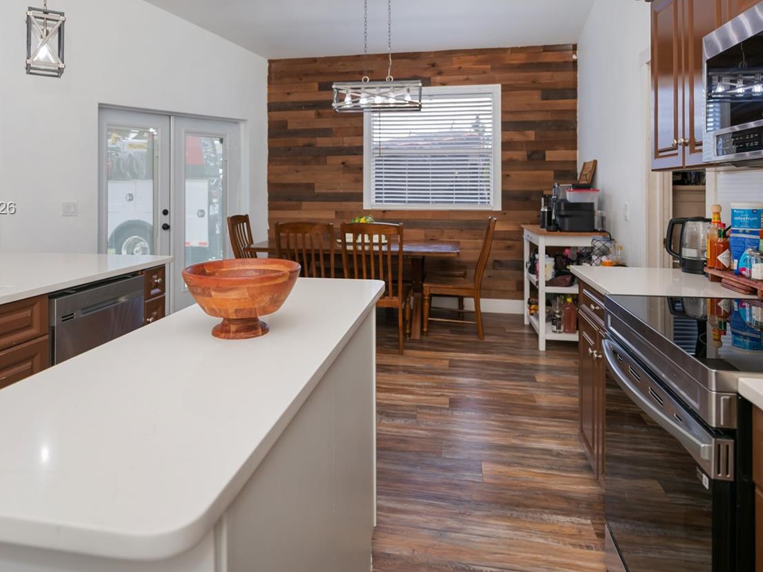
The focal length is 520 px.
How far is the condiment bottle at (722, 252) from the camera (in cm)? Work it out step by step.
Opposite edges: (723, 228), (723, 270)
Real size ≈ 15.6 cm
Size in the image = 270 - 228 = 42 px
Depth = focal length * real size / size in the image = 520 * 15.6 / 42 = 193.1 cm
